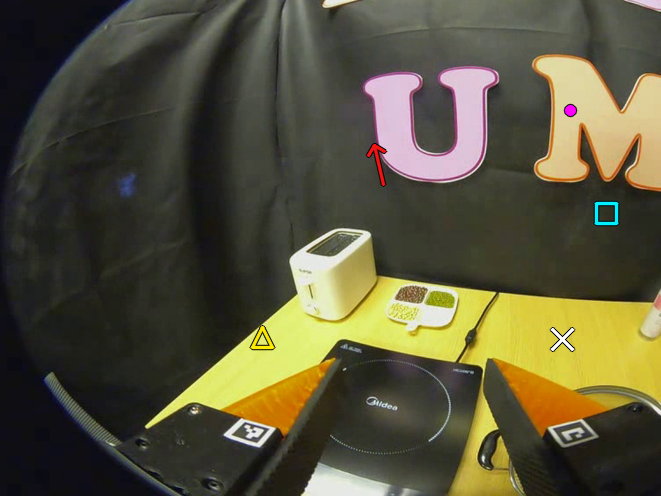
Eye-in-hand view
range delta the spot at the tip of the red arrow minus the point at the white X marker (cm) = 20.9
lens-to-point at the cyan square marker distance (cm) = 34.8
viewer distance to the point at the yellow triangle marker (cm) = 59.4
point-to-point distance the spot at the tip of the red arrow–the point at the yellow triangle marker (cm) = 54.0
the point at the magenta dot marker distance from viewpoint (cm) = 30.9
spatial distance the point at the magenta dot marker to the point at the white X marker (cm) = 51.1
